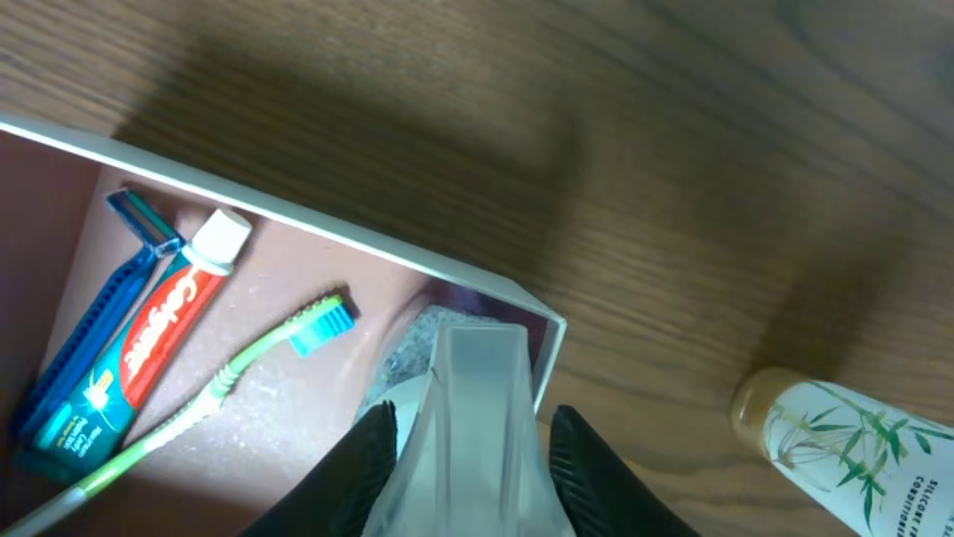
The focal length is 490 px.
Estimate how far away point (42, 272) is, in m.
0.196
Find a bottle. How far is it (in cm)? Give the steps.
Pixel: (862, 454)
Edges: (827, 507), (869, 399)
Apparent span = √((869 - 827)² + (507 - 399)²) = 116 px
Actual span ≈ 4.8 cm
Depth = focal length · actual span / apparent span = 490 · 4.8 / 116 = 20.3 cm
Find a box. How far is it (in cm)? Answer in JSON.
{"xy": [200, 490], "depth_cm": 22.8}
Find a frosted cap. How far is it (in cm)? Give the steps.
Pixel: (219, 237)
Edges: (204, 224), (239, 250)
Apparent span = √((239 - 204)² + (250 - 224)²) = 44 px
Actual span ≈ 1.7 cm
Depth = focal length · actual span / apparent span = 490 · 1.7 / 44 = 18.9 cm
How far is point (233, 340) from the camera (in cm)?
22.1
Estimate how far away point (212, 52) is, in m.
0.209
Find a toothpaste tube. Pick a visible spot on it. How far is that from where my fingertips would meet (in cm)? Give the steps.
Where the fingertips would meet: at (471, 444), depth ≈ 9.5 cm
Toothpaste tube: at (78, 439), depth ≈ 20.9 cm
Forward = object depth - fingertip depth = 20.9 - 9.5 = 11.4 cm
Right of the fingertips ≈ -17.2 cm
Down from the fingertips ≈ 4.1 cm
Distance = √(forward² + right² + down²) = √(11.4² + (-17.2)² + 4.1²) = 21.0 cm
